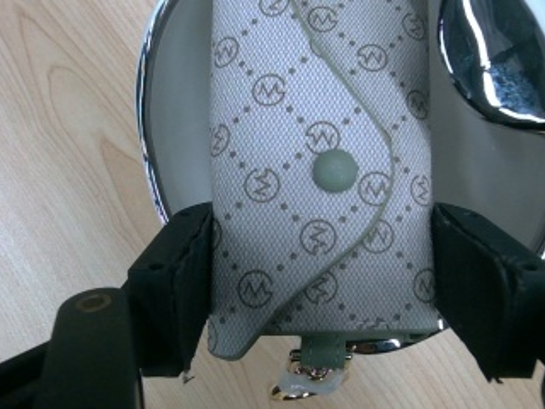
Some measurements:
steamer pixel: not in this picture
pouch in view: yes
